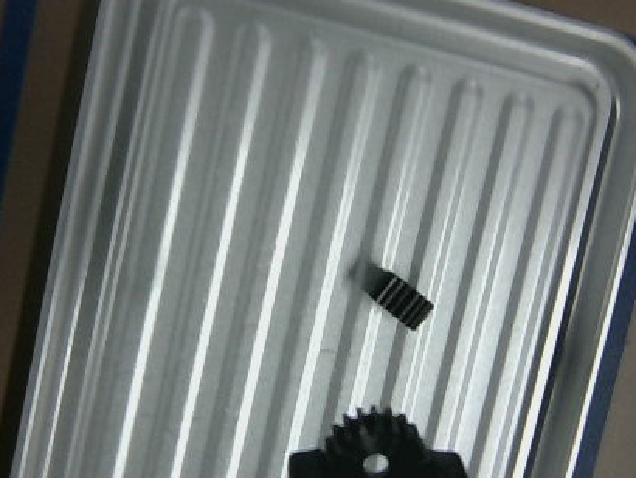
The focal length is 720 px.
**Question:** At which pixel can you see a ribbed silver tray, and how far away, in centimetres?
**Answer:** (180, 176), 25.7 centimetres

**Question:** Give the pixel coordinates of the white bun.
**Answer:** Not visible

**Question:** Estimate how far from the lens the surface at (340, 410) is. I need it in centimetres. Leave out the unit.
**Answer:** 27.4

